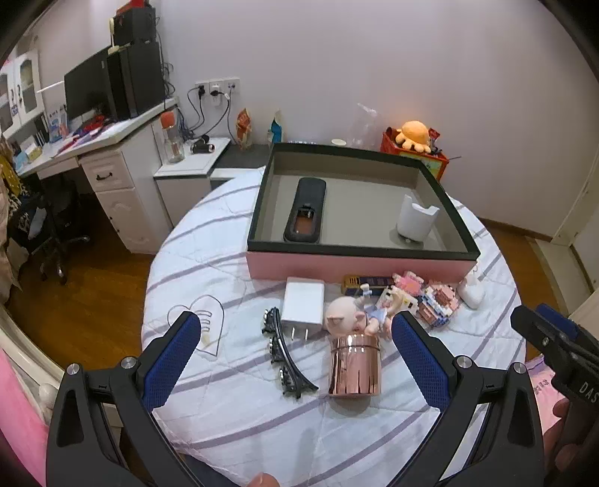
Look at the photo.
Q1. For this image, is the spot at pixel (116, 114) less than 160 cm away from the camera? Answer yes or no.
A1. Yes

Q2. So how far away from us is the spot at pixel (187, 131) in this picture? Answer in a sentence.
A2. The spot at pixel (187, 131) sits 111.2 cm from the camera.

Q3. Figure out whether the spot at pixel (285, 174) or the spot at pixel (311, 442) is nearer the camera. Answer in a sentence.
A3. Looking at the spot at pixel (311, 442) and the spot at pixel (285, 174), what sits nearer the lens is the spot at pixel (311, 442).

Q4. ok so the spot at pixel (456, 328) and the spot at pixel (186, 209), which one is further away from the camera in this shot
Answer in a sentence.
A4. As for the spot at pixel (456, 328) and the spot at pixel (186, 209), the farther away is the spot at pixel (186, 209).

